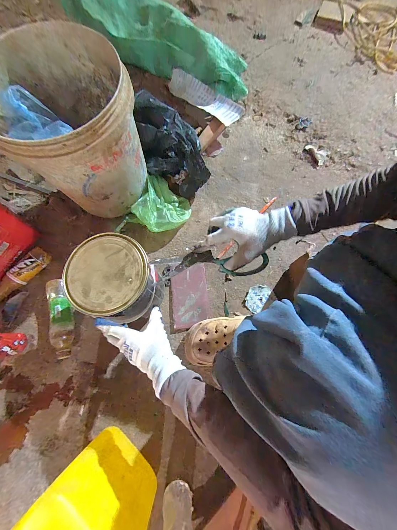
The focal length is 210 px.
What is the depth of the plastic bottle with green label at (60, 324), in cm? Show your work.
Edge pixels: (58, 279), (64, 358)
Physical span ≈ 21.6 cm
Apparent span = √((64 − 58)² + (358 − 279)²) = 79 px
Distance = focal length × physical span / apparent span = 210 × 21.6 / 79 = 57.4 cm
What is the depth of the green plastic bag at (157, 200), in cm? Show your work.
Edge pixels: (152, 175), (119, 232)
Physical span ≈ 20.9 cm
Apparent span = √((152 − 119)² + (232 − 175)²) = 66 px
Distance = focal length × physical span / apparent span = 210 × 20.9 / 66 = 66.5 cm
